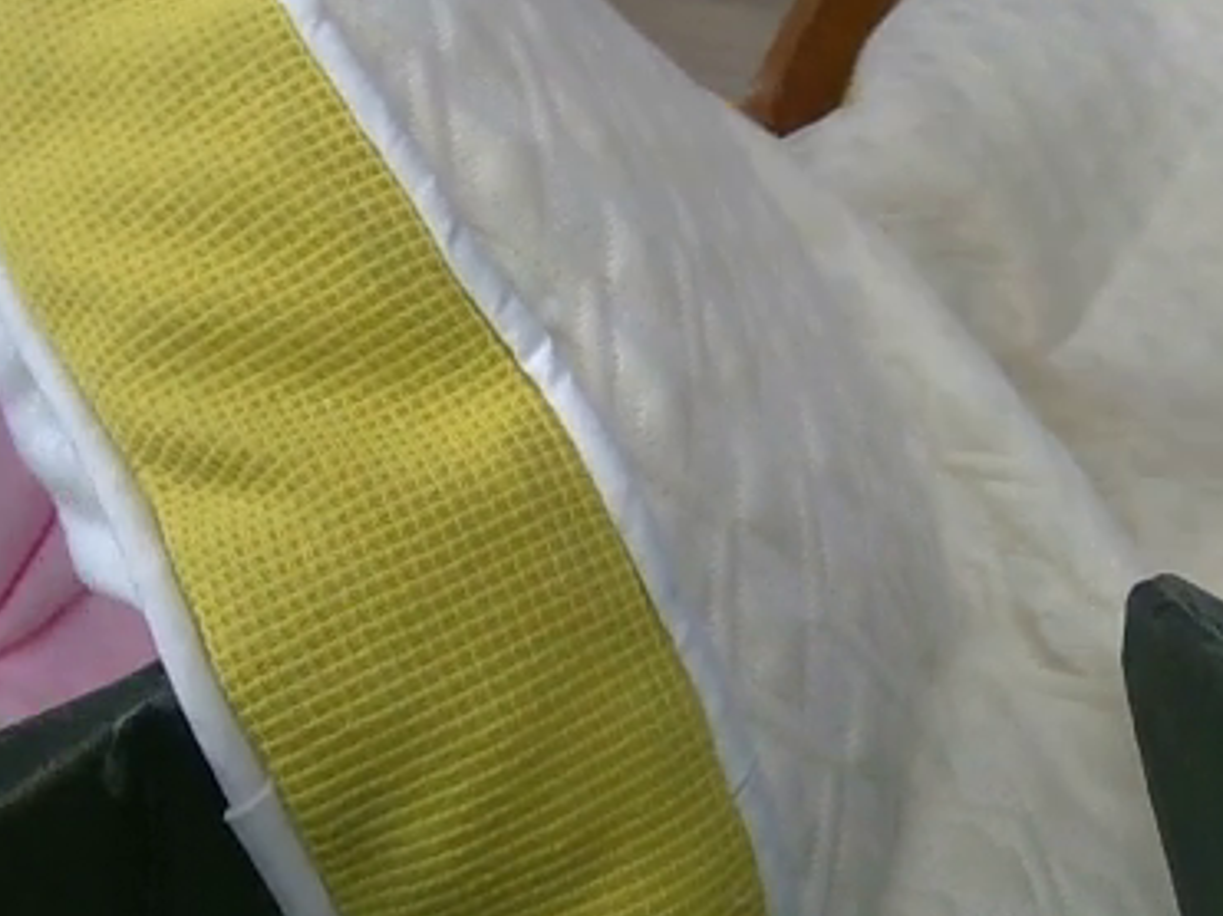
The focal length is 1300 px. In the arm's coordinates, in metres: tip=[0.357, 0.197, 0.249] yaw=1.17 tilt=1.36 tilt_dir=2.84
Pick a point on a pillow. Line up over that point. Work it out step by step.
Pillow: pixel (430, 367)
Where the gripper would land: (737, 606)
Offset right in the image ≈ -0.002 m
Offset up in the image ≈ 0.004 m
Image right, in the arm's axes = (cos(yaw), sin(yaw)) = (cos(1.17), sin(1.17)) = (0.390, 0.921)
Image up, in the arm's axes = (-sin(yaw), cos(yaw)) = (-0.921, 0.390)
Move = offset right × image right + offset up × image up = -0.002 × (0.390, 0.921) + 0.004 × (-0.921, 0.390) = (-0.004, 0.000) m
Target = tip + move = (0.357, 0.197) + (-0.004, 0.000) = (0.353, 0.197) m
Distance to move = √((-0.004)² + 0.000²) = 0.004 m
Lined up before moving (within 0.02 m)? 0.004 < 0.02, so yes
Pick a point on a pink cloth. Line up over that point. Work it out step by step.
Pink cloth: pixel (47, 640)
Where the gripper would land: (737, 606)
Offset right in the image ≈ -0.372 m
Offset up in the image ≈ 0.099 m, after correcting for the viewing angle (in raw pixels, the point is below the landing spot)
Image right, in the arm's axes = (cos(yaw), sin(yaw)) = (cos(1.17), sin(1.17)) = (0.390, 0.921)
Image up, in the arm's axes = (-sin(yaw), cos(yaw)) = (-0.921, 0.390)
Move = offset right × image right + offset up × image up = -0.372 × (0.390, 0.921) + 0.099 × (-0.921, 0.390) = (-0.236, -0.304) m
Target = tip + move = (0.357, 0.197) + (-0.236, -0.304) = (0.121, -0.107) m
Distance to move = √((-0.236)² + (-0.304)²) = 0.385 m
Lined up before moving (within 0.02 m)? 0.385 ≥ 0.02, so no
